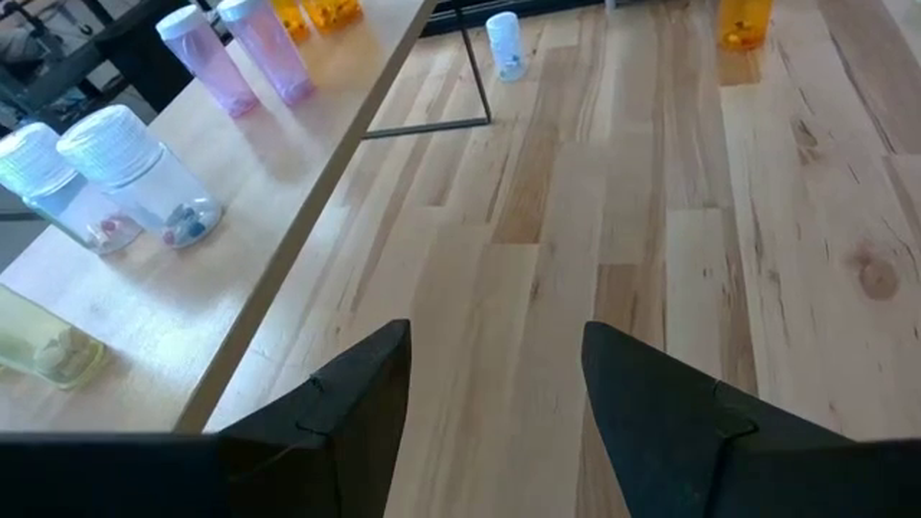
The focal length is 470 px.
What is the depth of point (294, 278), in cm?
41.0
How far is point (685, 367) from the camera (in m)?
0.080
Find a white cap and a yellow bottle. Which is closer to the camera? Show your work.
White cap: at (110, 146), depth ≈ 18.3 cm
Yellow bottle: at (753, 35), depth ≈ 41.5 cm
Comparison: 18.3 < 41.5
Answer: white cap
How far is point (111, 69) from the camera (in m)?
3.169
